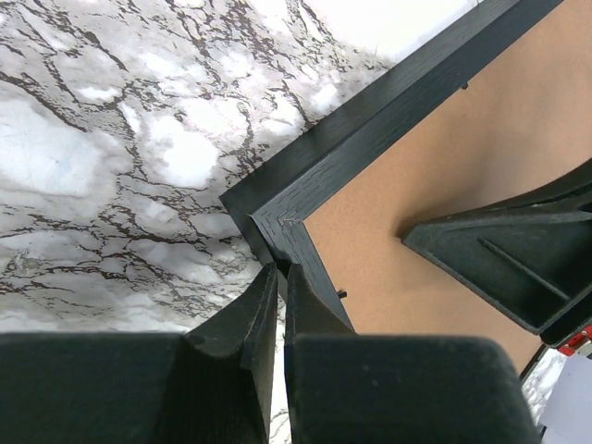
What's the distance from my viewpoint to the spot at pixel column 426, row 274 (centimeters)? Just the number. 23
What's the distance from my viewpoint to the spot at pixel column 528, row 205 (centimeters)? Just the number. 17
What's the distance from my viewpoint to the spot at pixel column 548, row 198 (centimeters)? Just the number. 17
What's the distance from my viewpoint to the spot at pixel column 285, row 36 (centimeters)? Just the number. 14
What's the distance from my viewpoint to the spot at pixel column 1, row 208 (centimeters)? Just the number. 11
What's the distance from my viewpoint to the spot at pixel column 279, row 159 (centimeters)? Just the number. 15
